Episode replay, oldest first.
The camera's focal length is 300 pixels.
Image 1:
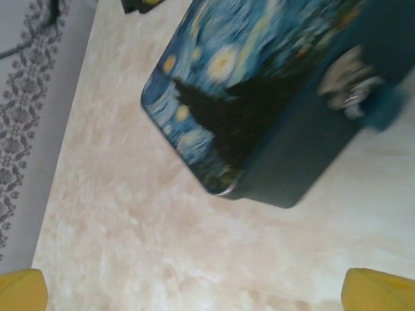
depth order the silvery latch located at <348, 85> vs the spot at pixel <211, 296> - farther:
the spot at pixel <211, 296>
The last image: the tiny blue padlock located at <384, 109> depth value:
6 inches
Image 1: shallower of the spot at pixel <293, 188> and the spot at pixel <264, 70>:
the spot at pixel <264, 70>
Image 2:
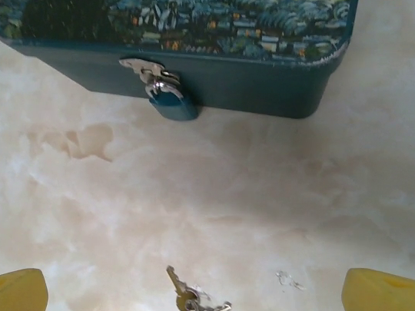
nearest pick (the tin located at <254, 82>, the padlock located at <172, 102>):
the tin
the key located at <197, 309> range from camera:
7 inches
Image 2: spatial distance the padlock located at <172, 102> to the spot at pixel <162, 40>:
2 inches
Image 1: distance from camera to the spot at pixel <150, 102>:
9 inches
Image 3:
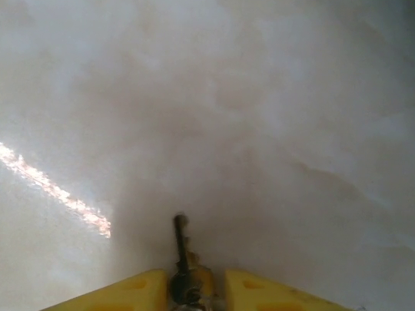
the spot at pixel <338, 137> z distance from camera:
3 inches
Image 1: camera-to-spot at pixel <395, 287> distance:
3 inches
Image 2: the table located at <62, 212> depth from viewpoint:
8 inches
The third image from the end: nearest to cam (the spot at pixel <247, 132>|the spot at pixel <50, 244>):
the spot at pixel <247, 132>
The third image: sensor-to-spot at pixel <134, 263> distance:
4 inches
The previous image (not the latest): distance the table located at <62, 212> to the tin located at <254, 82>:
6 inches
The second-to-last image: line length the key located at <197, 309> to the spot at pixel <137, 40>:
6 inches
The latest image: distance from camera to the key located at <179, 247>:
4 inches
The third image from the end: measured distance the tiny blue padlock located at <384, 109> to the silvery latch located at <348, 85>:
1 inch
